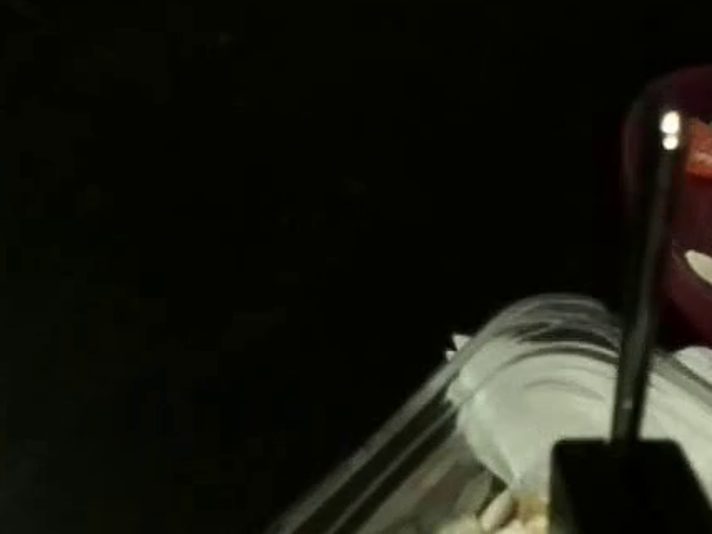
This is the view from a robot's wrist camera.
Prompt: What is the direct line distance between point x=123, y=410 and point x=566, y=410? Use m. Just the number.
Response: 0.116

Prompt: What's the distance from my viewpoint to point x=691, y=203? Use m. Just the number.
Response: 0.417

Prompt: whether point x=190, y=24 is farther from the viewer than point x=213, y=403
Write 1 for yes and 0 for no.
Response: 1

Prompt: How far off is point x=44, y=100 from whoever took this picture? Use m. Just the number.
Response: 0.364

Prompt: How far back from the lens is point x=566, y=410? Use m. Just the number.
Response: 0.320

